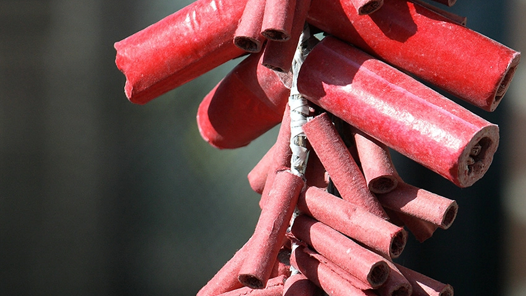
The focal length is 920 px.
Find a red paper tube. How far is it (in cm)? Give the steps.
Pixel: (399, 111)
Edges: (305, 58), (489, 162)
Size in the image = sqrt((489 - 305)^2 + (162 - 58)^2) = 211 px
Actual size: about 5.8 cm
Distance from the camera = focal length * actual size / size in the image = 920 * 5.8 / 211 = 25.3 cm
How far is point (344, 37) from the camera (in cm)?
27.3
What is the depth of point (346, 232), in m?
0.261
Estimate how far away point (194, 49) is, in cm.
28.4
